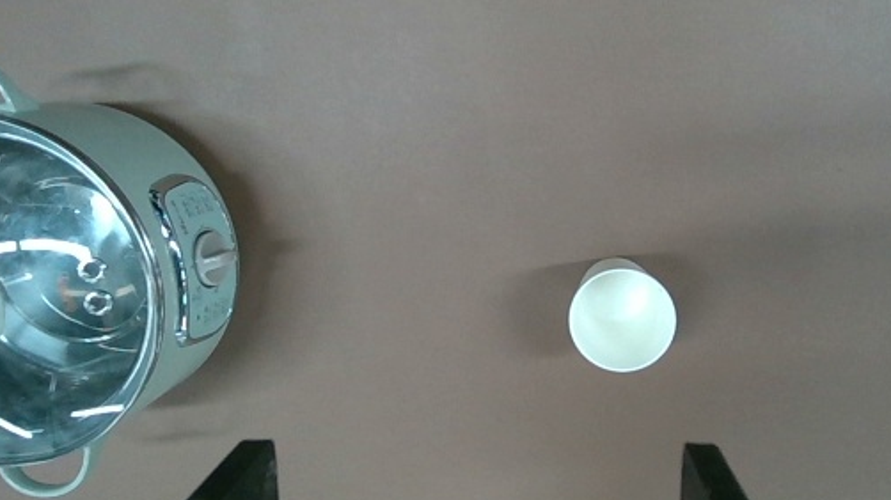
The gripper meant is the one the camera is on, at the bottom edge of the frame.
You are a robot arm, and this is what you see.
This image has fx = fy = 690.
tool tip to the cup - 36 centimetres
